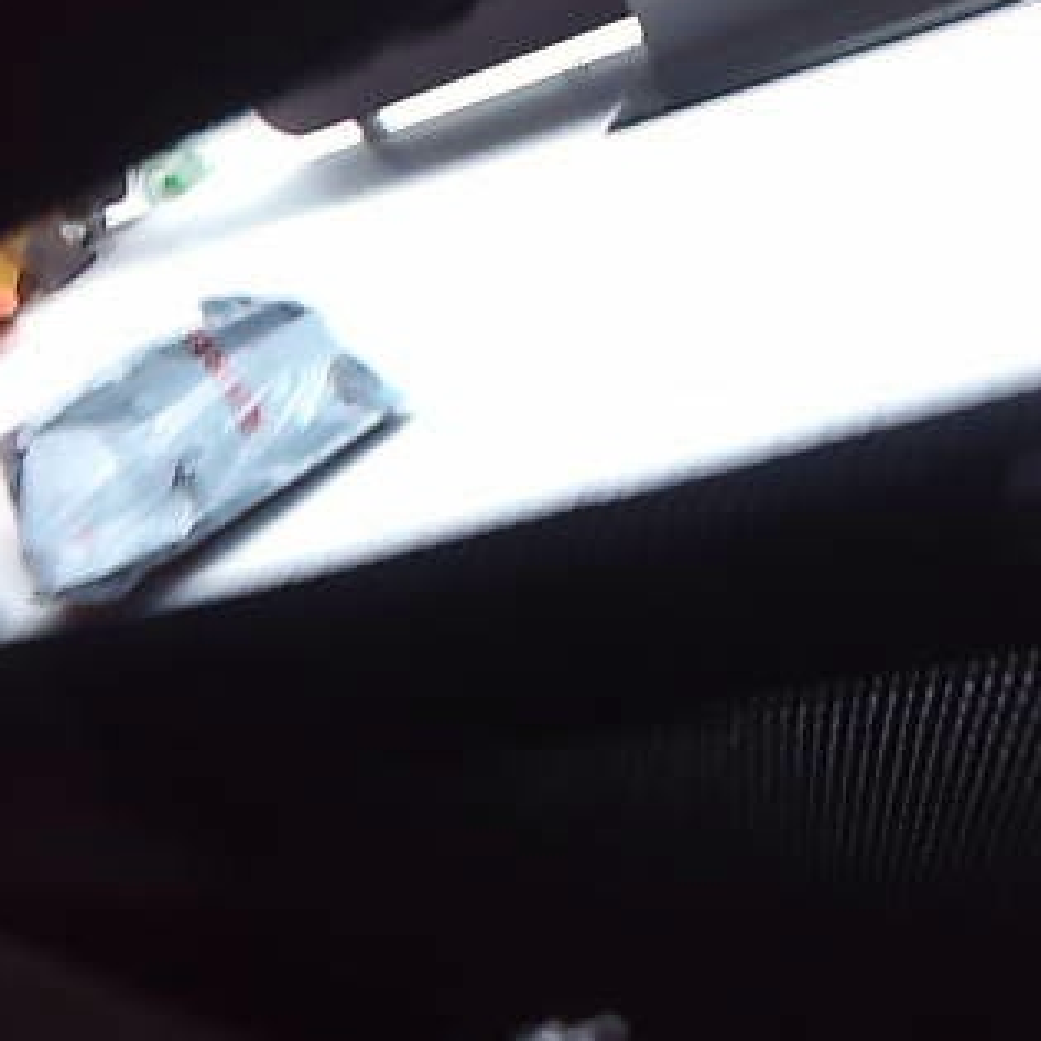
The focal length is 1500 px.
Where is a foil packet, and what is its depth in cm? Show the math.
Pixel: (219, 418)
Endpoints: (22, 545), (331, 341)
Size in pixels = sqrt((331 - 22)**2 + (545 - 341)**2) = 370 px
Real size ~ 20.7 cm
Depth = focal length * real size / size in pixels = 1500 * 20.7 / 370 = 83.9 cm
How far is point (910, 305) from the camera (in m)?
0.65
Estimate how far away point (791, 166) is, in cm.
83.2
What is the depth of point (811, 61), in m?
0.94
